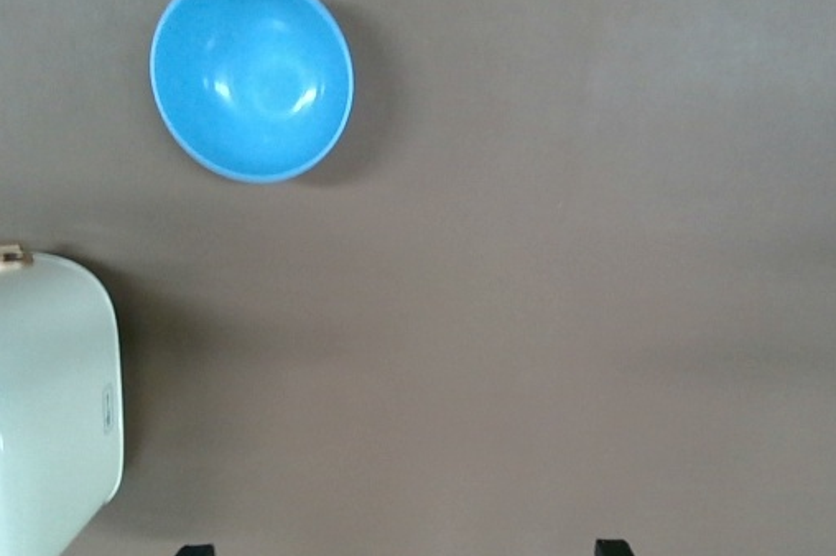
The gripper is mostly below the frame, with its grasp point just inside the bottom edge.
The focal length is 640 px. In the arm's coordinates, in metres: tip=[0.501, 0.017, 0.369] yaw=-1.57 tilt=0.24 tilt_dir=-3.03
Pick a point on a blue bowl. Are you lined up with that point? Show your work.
Blue bowl: pixel (252, 63)
Where the gripper would land: (422, 242)
Offset right in the image ≈ -0.122 m
Offset up in the image ≈ 0.139 m
Image right, in the arm's axes = (cos(yaw), sin(yaw)) = (cos(-1.57), sin(-1.57)) = (0.001, -1.000)
Image up, in the arm's axes = (-sin(yaw), cos(yaw)) = (1.000, 0.001)
Move = offset right × image right + offset up × image up = -0.122 × (0.001, -1.000) + 0.139 × (1.000, 0.001) = (0.139, 0.122) m
Goal = tip + move = (0.501, 0.017) + (0.139, 0.122) = (0.640, 0.139) m
Length of the move = √(0.139² + 0.122²) = 0.185 m
Lined up (within 0.02 m)? 0.185 ≥ 0.02, so no
